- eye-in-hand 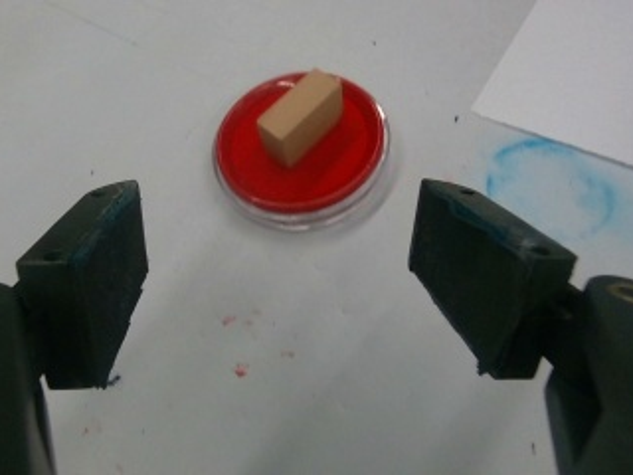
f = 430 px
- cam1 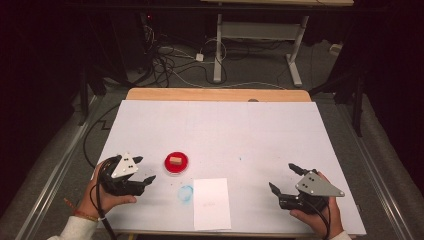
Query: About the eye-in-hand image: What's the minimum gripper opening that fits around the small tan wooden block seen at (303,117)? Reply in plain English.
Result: I'd put it at 2.3 centimeters.
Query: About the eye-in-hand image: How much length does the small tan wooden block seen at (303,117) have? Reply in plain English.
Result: Looks like 4.0 centimeters.
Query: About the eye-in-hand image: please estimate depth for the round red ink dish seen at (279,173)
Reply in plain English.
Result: About 18.9 centimeters.
